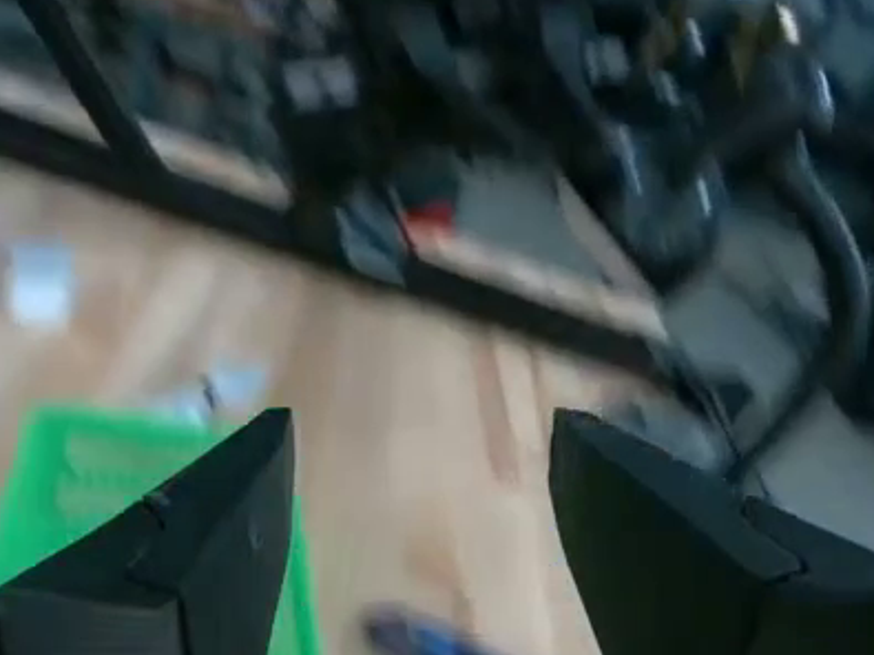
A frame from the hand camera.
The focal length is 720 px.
The camera sees the green bin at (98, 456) at a depth of three hundred ten millimetres.
Compared with the fingertips, the green bin sits off to the side by one hundred twenty-seven millimetres to the left.
